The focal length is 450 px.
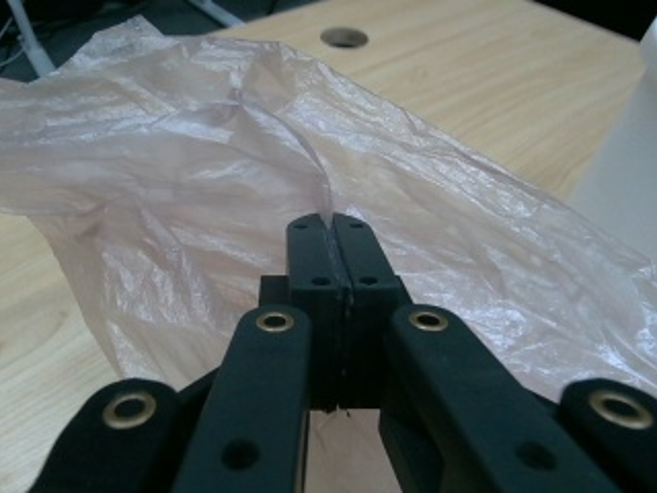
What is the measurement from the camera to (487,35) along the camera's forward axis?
19.22 inches

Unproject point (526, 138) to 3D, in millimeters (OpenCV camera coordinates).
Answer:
(157, -86, 370)

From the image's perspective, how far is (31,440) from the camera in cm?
18.8

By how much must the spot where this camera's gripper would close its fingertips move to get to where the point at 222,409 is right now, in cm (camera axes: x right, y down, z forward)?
(-1.3, 1.9, -5.6)

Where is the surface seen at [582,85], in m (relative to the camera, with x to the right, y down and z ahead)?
(0.236, -0.151, 0.436)

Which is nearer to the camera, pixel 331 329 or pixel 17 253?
pixel 331 329

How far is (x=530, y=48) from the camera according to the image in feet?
1.563

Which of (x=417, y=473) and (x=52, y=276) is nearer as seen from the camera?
(x=417, y=473)

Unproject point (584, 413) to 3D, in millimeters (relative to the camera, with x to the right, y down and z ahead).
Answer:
(33, 22, 61)

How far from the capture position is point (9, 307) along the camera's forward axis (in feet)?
0.749

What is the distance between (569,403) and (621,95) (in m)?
0.464

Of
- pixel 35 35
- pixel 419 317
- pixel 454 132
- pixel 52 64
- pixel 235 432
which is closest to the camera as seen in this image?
pixel 235 432

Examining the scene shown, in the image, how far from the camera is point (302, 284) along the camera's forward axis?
0.277 ft

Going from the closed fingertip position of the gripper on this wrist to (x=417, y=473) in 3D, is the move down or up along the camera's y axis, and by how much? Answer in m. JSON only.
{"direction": "down", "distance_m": 0.033}

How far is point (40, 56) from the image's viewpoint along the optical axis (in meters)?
1.518

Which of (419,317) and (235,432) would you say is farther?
(419,317)

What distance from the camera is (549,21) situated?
522 millimetres

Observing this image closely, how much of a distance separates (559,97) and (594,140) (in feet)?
0.207

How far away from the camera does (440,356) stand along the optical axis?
0.068 metres

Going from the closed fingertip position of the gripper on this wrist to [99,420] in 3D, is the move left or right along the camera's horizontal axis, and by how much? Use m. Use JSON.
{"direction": "left", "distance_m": 0.029}

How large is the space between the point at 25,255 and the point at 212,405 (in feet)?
0.841

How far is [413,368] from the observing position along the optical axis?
6.8 centimetres

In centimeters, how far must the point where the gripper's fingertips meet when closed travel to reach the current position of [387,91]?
32.4

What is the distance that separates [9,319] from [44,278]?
0.029 meters

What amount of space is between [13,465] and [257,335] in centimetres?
18.5

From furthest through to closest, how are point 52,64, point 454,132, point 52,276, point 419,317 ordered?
1. point 52,64
2. point 454,132
3. point 52,276
4. point 419,317

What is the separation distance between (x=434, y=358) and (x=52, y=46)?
2079mm
